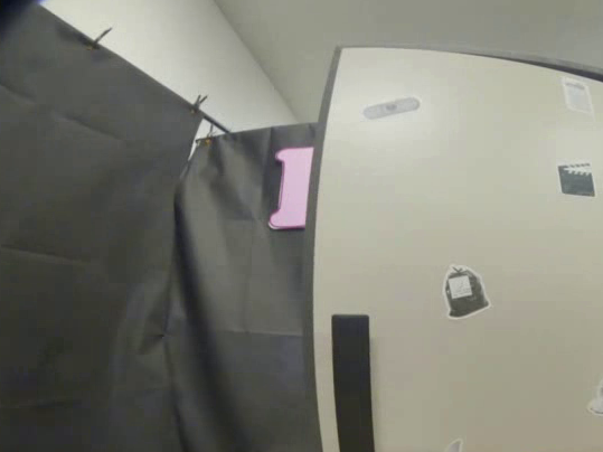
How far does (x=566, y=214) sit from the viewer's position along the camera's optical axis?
0.271 metres

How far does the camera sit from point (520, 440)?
22.4 cm

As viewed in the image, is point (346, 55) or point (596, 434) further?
point (346, 55)

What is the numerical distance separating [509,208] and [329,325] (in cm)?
20.5

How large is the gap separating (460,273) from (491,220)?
0.064m

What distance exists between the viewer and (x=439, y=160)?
0.317 metres

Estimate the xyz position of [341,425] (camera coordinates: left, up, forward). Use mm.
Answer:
(-23, -199, 273)

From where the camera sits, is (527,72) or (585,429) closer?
(585,429)

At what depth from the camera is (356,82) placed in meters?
0.368

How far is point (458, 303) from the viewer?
0.277 meters

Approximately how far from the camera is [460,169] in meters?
0.309

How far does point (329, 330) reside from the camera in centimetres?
30.0

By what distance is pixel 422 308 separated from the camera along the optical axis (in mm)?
284

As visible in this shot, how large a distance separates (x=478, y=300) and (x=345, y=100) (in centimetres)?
26.7

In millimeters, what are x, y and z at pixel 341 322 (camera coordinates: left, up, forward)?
(-33, -94, 297)

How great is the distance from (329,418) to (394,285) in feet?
0.497

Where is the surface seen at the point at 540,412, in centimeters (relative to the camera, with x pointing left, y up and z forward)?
(-20.5, -19.2, 22.6)

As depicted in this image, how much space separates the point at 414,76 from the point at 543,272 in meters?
0.274

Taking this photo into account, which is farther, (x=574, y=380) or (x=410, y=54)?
(x=410, y=54)

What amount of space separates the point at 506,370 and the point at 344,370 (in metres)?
0.146

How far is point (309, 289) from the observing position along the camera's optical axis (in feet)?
1.033
